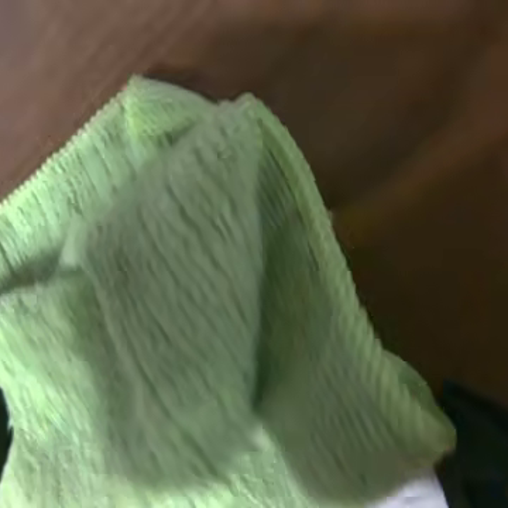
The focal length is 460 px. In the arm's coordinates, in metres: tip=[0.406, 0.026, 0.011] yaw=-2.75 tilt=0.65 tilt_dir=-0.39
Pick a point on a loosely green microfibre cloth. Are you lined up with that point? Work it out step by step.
Loosely green microfibre cloth: at (140, 295)
Spot straight below the gripper: (229, 408)
Error right in the picture ~ -0.019 m
Error up in the picture ~ 0.025 m
Picture right, in the arm's axes = (cos(yaw), sin(yaw)) = (cos(-2.75), sin(-2.75)) = (-0.924, -0.382)
Picture up, in the arm's axes = (-sin(yaw), cos(yaw)) = (0.382, -0.924)
Move = error right * picture right + error up * picture up = -0.019 * (-0.924, -0.382) + 0.025 * (0.382, -0.924) = (0.027, -0.016) m
Target = tip + move = (0.406, 0.026) + (0.027, -0.016) = (0.433, 0.010) m
Length of the move = sqrt(0.027**2 + (-0.016)**2) = 0.031 m
Lined up (within 0.02 m)? 0.031 >= 0.02, so no
